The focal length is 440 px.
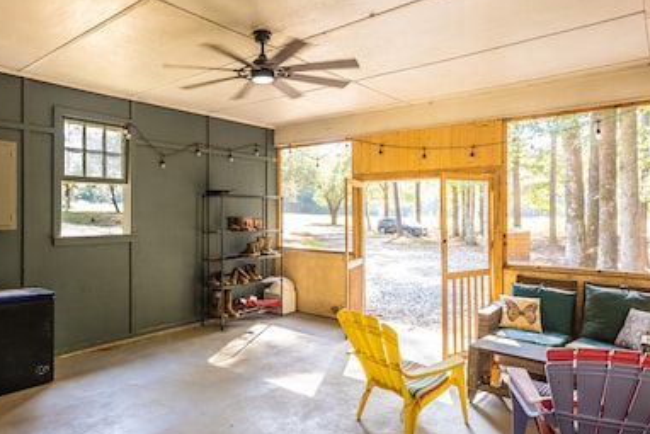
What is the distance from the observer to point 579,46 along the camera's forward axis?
3734 millimetres

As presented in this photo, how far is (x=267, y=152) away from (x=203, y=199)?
1482mm

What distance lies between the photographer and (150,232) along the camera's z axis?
5.14 metres

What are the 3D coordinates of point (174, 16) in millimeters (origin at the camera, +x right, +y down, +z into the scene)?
(-1017, -1342, 2768)

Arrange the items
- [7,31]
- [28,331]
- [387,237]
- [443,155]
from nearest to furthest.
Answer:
[7,31] → [28,331] → [443,155] → [387,237]

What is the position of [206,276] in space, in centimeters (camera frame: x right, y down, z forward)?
(-164, 81, 579)

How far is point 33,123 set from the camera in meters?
4.02

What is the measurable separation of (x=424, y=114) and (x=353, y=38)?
7.86 feet

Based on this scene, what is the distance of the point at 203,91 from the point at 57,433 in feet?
11.3

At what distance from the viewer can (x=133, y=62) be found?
364 centimetres

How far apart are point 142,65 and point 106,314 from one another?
2747mm

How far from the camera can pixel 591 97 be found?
451 cm

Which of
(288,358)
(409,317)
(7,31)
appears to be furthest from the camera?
(409,317)

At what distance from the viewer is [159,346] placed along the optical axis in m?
4.74

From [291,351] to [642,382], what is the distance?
323 centimetres

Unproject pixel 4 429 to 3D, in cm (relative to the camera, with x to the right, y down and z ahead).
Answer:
(-225, 148, 282)

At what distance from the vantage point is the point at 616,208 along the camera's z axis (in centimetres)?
557

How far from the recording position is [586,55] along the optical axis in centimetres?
395

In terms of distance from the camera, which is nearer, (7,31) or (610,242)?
(7,31)

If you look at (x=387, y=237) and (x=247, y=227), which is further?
(x=387, y=237)

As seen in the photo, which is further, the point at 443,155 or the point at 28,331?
the point at 443,155

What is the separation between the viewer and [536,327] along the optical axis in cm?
414

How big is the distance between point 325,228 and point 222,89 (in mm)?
3165
